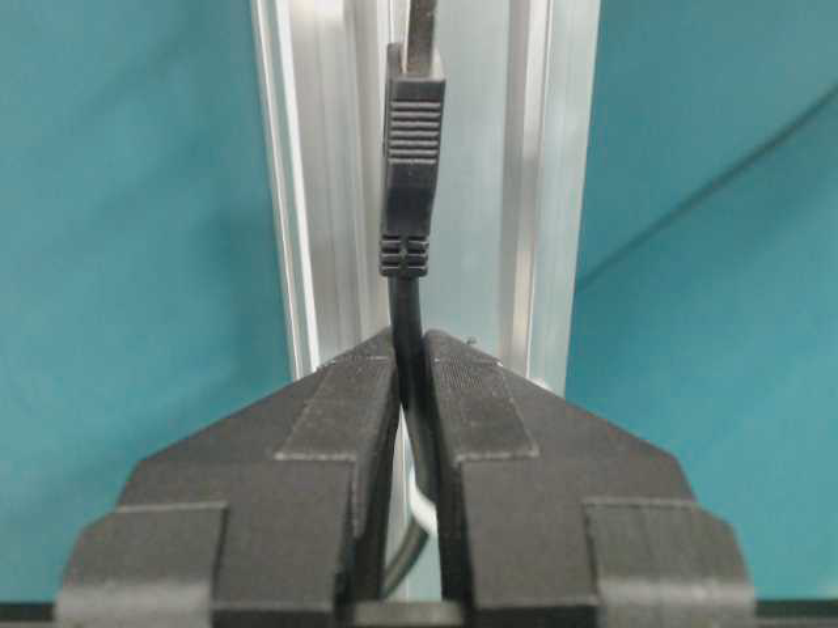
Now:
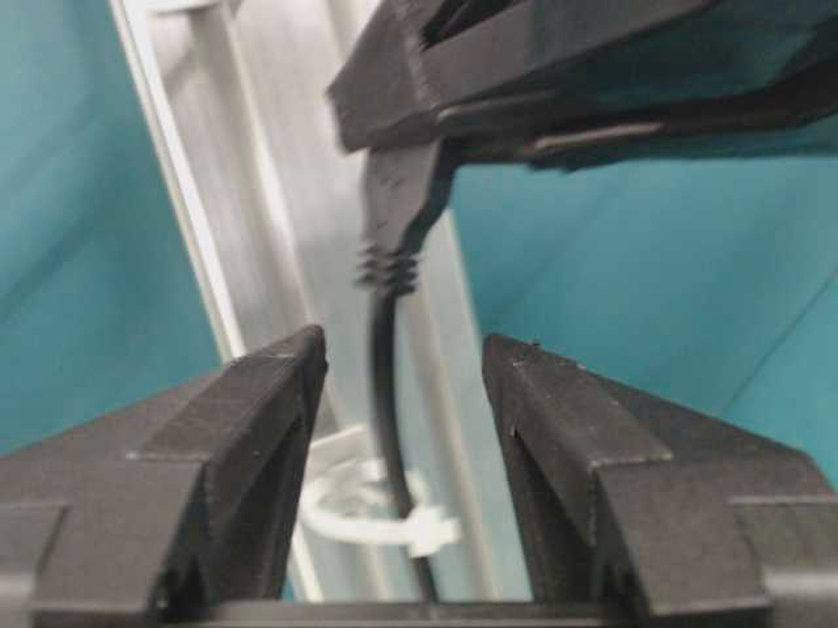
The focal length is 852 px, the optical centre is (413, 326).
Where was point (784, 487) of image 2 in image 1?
on the gripper
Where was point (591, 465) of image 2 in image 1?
on the gripper
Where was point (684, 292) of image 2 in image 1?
out of view
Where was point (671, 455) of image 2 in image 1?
on the gripper
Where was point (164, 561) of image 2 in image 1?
on the gripper
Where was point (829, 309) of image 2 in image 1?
out of view
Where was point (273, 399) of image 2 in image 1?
on the gripper
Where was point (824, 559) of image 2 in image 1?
on the gripper
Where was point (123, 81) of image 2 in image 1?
out of view
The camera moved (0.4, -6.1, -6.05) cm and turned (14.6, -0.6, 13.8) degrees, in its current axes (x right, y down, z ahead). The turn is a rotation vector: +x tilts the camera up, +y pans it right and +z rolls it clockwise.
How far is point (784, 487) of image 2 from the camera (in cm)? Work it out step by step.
Same point in image 1: it moves with the camera, so can't triangulate
Estimated depth: about 8.5 cm
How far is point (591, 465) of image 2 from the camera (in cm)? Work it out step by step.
Same point in image 1: it moves with the camera, so can't triangulate
Estimated depth: about 9.3 cm
